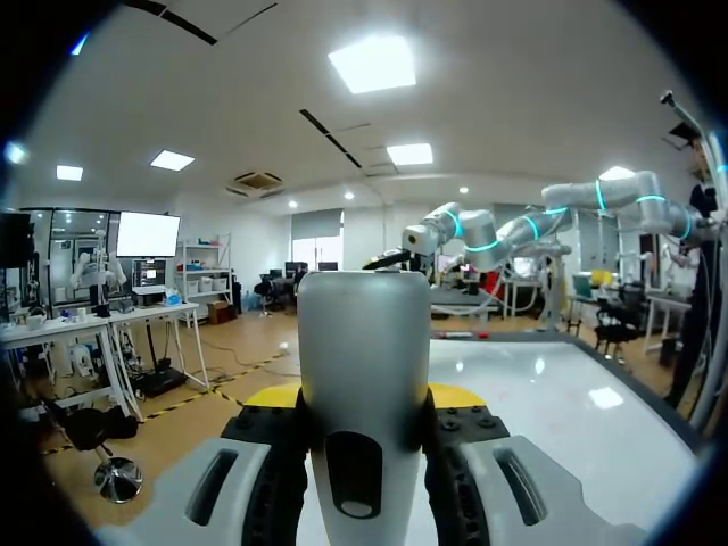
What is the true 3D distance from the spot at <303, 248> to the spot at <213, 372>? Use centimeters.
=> 415.6 cm
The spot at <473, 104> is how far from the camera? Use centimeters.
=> 178.4 cm
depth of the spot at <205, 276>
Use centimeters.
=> 397.5 cm
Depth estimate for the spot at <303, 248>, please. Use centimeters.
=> 568.9 cm
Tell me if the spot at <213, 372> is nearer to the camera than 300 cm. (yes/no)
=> Yes
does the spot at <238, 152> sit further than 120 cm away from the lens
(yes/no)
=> Yes
